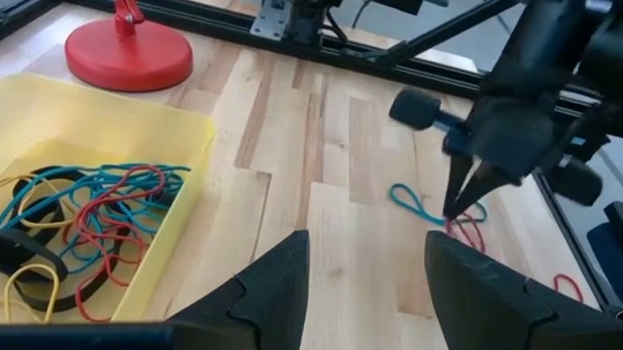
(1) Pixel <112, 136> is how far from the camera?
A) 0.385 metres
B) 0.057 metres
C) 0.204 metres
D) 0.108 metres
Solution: A)
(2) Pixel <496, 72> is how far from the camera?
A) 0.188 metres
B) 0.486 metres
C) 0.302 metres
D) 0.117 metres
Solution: C)
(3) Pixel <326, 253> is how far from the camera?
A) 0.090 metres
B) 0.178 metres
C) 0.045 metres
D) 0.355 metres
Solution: D)
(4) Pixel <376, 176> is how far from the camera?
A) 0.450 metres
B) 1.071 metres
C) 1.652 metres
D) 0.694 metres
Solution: A)
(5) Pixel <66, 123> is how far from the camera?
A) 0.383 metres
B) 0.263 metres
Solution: A)
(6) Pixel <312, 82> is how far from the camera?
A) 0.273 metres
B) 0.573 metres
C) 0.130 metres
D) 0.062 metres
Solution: B)
